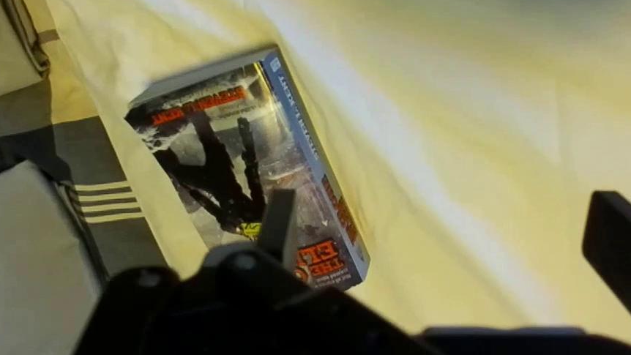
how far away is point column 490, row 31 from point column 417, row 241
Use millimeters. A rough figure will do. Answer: 144
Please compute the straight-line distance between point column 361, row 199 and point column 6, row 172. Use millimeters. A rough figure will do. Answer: 364
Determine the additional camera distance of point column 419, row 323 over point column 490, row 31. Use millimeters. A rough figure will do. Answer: 114
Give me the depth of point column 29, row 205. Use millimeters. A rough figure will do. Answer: 532
